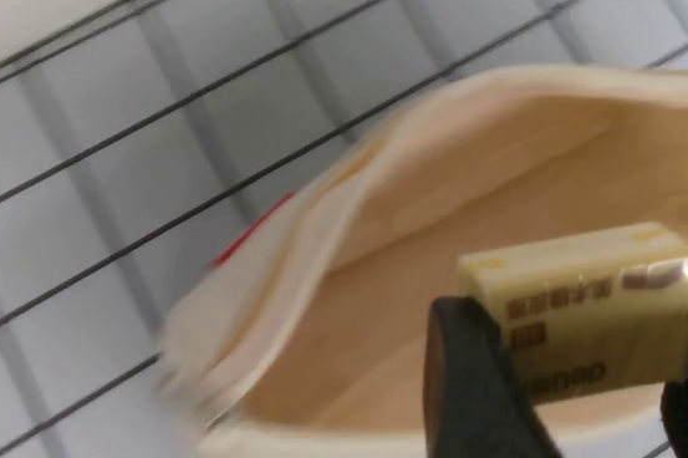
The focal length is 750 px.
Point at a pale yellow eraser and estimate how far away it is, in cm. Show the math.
Location: (581, 303)
Opposite edges: (568, 237), (596, 392)
Size in the image = √((596 - 568)² + (392 - 237)²) = 158 px
Actual size ≈ 2.4 cm
Depth = focal length · actual size / size in the image = 750 · 2.4 / 158 = 11.4 cm
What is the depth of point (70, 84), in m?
0.30
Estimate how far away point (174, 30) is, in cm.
31.2
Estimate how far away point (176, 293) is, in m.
0.29
